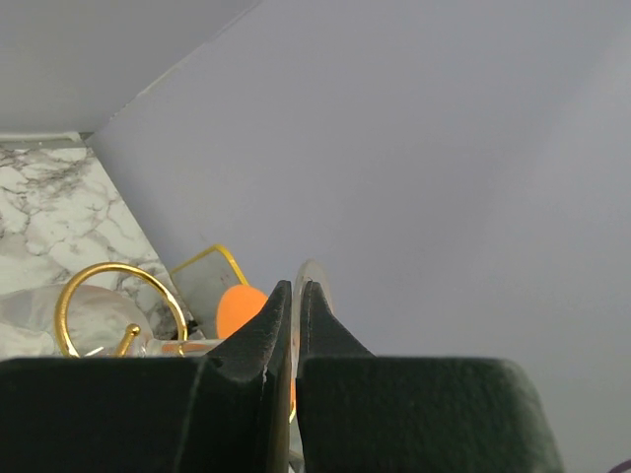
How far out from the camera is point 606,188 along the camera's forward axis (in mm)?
523

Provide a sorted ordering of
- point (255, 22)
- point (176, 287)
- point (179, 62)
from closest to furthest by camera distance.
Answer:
1. point (255, 22)
2. point (179, 62)
3. point (176, 287)

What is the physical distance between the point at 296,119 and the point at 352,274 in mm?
267

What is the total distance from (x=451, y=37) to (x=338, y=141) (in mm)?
209

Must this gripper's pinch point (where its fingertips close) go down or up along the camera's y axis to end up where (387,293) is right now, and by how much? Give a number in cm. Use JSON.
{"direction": "down", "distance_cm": 6.8}

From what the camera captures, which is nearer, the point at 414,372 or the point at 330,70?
the point at 414,372

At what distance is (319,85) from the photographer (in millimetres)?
586

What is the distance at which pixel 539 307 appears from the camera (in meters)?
0.588

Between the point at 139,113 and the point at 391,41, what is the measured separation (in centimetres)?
43.9

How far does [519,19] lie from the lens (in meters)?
0.499

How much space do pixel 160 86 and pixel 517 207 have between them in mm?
601

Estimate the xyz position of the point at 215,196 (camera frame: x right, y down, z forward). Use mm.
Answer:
(-181, -78, 676)

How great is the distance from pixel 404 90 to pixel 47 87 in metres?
0.484

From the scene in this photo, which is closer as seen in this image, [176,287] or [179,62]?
[179,62]

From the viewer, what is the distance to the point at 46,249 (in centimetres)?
50.9

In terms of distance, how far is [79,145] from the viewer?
654 millimetres

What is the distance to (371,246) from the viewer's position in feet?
2.070

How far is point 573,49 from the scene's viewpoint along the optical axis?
49.2cm

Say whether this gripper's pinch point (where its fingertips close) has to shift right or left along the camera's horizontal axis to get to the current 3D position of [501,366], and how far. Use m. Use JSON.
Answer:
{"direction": "right", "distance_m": 0.023}

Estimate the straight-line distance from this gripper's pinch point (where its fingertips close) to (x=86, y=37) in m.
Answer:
0.480

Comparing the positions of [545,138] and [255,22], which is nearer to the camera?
[545,138]

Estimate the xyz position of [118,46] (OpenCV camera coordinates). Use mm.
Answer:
(-261, -254, 499)

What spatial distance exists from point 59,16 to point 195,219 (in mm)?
360

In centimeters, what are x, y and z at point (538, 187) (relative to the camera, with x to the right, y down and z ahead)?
(31.3, -7.6, 54.5)

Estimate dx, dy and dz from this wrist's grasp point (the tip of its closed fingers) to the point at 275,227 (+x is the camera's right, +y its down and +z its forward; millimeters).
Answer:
(-67, -43, 514)

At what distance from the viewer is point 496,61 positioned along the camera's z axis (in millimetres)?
518

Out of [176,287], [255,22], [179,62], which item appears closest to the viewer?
[255,22]
